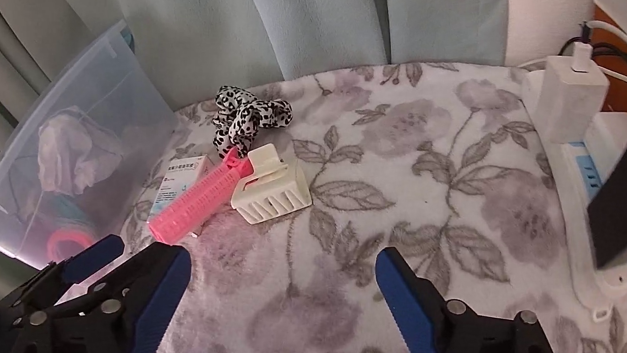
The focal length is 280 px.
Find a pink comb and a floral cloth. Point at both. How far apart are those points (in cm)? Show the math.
Pink comb: pixel (200, 201), depth ≈ 20.5 cm
Floral cloth: pixel (284, 344), depth ≈ 14.7 cm
Offset in the image plane ≈ 10.2 cm
Depth offset = 20.5 − 14.7 = 5.8 cm
Distance = √(offset in the image plane² + depth offset²) = √(10.2² + 5.8²) = 11.7 cm
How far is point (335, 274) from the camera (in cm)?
16.4
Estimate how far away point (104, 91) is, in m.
0.259
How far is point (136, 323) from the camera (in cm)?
6.3
